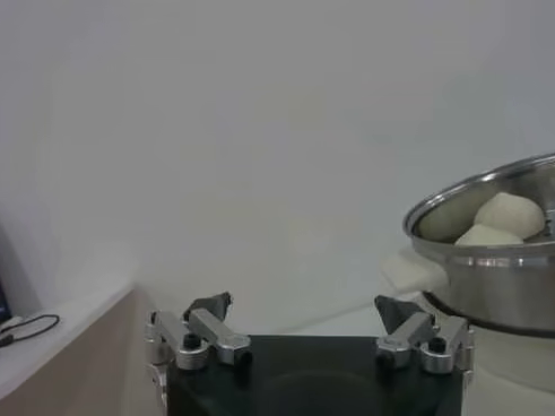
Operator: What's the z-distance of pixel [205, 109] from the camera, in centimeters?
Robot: 69.3
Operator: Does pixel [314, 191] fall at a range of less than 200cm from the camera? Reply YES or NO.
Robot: YES
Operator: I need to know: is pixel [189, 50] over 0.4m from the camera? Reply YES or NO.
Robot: YES
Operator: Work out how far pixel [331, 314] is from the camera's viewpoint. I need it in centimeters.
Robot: 73.4
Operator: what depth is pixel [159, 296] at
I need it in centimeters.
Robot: 75.9
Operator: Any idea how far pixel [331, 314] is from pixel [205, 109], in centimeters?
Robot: 46.4
